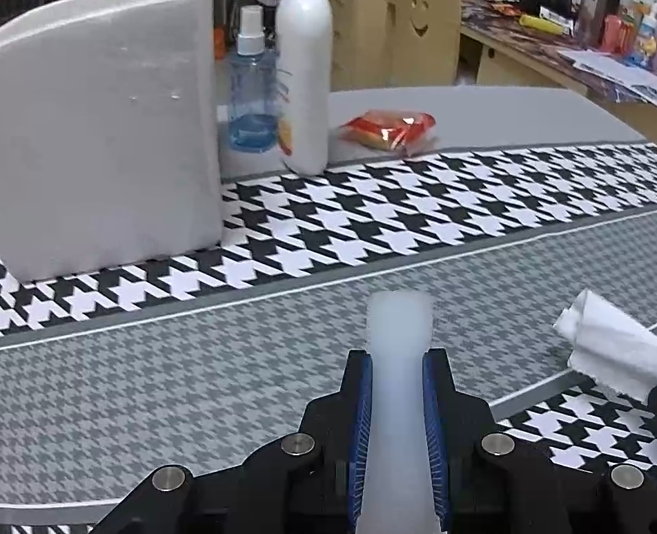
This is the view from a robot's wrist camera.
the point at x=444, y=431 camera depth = 8.4 cm.
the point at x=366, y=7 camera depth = 151.7 cm.
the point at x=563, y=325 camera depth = 18.7 cm.
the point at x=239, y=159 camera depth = 36.0 cm.
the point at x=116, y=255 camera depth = 25.8 cm.
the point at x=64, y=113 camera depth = 18.4 cm.
